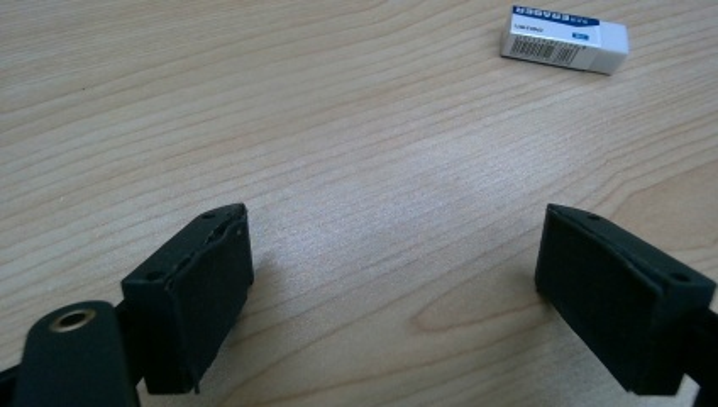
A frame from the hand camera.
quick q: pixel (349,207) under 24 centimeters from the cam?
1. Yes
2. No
1
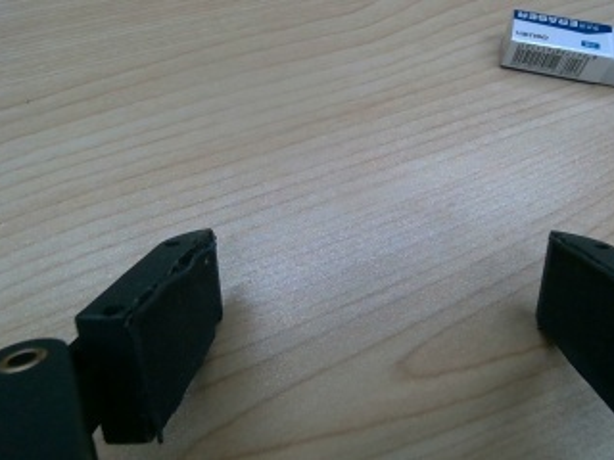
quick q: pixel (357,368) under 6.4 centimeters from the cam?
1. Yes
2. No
2
